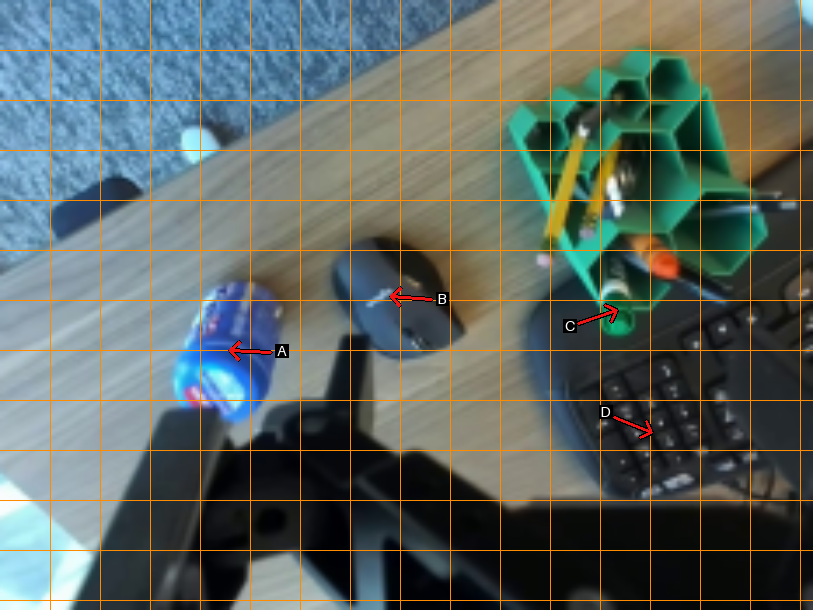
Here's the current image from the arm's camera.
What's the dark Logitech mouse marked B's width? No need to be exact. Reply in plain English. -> Probably around 3 in.
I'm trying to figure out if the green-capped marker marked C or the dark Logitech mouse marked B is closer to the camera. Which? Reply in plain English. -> The green-capped marker is closest.
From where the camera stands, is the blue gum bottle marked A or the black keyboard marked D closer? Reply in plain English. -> The blue gum bottle, by the look of it.
